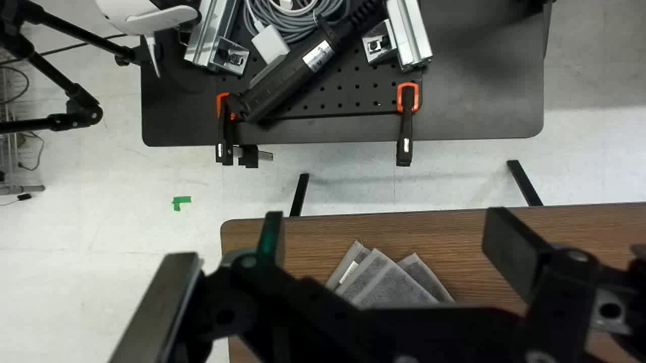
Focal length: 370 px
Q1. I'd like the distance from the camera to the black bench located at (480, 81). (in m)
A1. 0.515 m

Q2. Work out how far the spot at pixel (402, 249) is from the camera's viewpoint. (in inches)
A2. 20.7 in

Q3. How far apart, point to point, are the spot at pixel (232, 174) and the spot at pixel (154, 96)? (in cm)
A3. 77.0 cm

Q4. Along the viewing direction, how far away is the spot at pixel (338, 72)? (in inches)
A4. 21.4 in

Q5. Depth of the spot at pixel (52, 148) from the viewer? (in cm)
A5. 155.0 cm

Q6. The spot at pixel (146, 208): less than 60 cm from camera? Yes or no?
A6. no

